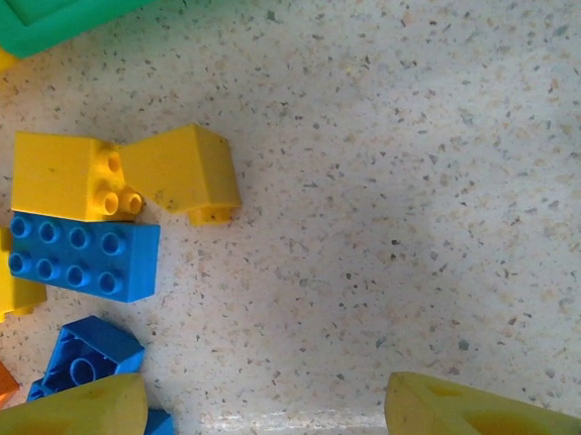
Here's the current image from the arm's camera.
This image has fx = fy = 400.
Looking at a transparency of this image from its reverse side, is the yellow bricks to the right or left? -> Right.
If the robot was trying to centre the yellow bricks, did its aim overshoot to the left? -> No.
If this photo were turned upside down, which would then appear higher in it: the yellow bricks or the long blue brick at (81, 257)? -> The long blue brick.
